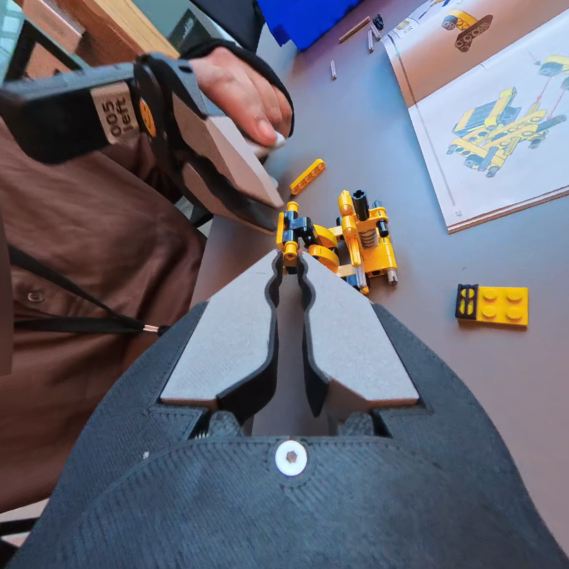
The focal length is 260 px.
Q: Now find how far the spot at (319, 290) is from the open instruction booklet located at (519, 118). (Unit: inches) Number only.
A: 5.9
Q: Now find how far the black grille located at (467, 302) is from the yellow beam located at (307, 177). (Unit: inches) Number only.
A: 6.8
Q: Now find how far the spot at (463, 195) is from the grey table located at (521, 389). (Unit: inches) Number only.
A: 3.9
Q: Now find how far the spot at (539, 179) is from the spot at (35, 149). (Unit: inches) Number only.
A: 11.2
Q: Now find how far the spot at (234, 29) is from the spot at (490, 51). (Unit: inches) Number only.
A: 51.2
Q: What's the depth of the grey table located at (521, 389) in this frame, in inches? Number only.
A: 3.8
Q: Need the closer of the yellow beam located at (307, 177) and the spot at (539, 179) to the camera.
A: spot at (539, 179)
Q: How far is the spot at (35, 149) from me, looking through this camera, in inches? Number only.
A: 6.7
